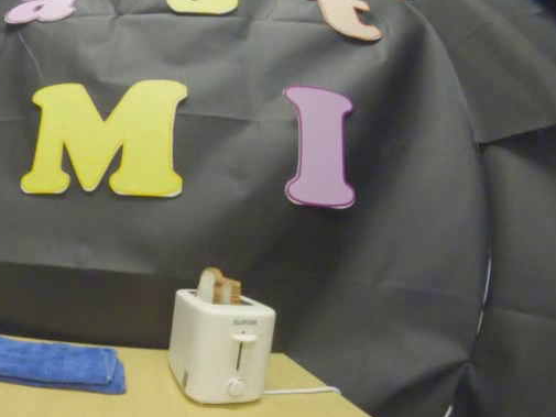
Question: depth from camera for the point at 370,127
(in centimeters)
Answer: ~77.0 centimeters

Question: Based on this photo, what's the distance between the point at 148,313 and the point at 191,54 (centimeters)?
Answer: ~65.2 centimeters

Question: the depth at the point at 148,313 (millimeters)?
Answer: ~643 millimeters

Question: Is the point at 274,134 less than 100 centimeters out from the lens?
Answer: yes

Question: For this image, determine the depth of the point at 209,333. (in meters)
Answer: ~0.443 meters

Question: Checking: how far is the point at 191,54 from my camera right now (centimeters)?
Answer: ~75.9 centimeters

